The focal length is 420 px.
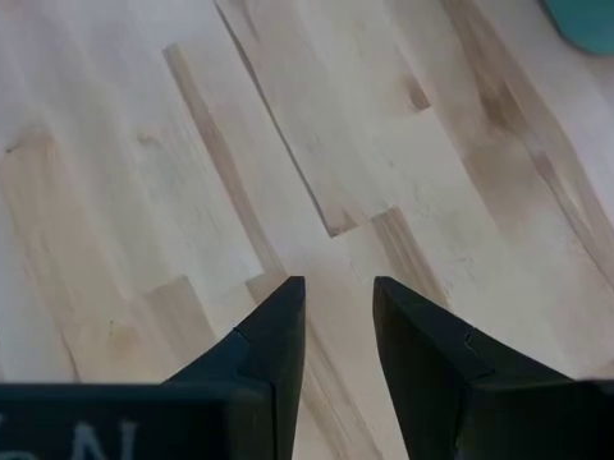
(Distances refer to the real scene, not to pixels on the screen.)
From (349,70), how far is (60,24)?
0.19m

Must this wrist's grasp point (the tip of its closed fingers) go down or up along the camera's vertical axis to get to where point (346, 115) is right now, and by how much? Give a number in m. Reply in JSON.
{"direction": "up", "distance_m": 0.087}

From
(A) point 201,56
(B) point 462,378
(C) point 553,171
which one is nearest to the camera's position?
(B) point 462,378

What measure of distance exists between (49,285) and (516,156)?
29.3 cm

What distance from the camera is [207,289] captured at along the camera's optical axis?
0.823 feet

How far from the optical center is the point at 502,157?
239mm

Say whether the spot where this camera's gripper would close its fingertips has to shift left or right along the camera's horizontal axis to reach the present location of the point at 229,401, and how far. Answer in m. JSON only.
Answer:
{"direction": "left", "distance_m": 0.017}

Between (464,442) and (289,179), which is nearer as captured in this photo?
(464,442)

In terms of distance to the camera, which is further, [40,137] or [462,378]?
[40,137]

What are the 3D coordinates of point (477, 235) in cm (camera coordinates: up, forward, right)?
(-0.3, 23.7, 9.7)

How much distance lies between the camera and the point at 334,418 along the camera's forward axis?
239 millimetres

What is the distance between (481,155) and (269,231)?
131mm

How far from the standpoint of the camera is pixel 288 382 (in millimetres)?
68

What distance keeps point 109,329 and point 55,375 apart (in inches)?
1.77

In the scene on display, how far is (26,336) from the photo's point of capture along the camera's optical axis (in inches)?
10.24

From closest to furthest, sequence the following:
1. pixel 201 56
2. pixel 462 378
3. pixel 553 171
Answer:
pixel 462 378 < pixel 553 171 < pixel 201 56

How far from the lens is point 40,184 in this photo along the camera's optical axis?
0.27 metres

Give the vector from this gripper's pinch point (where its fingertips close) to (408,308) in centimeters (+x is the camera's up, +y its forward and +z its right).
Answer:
(0.2, -2.3, 1.0)

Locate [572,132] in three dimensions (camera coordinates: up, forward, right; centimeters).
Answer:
(5.6, 23.6, 15.1)

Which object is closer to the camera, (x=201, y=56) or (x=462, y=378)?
(x=462, y=378)

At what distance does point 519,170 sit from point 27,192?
30.2cm

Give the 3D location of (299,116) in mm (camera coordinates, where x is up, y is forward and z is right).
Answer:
(68, 252, -4)

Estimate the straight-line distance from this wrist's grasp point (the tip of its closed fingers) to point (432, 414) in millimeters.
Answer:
40

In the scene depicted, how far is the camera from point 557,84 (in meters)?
0.24

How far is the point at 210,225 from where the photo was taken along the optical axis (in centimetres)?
25.3

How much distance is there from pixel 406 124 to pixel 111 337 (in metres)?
0.22

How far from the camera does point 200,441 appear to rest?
0.04m
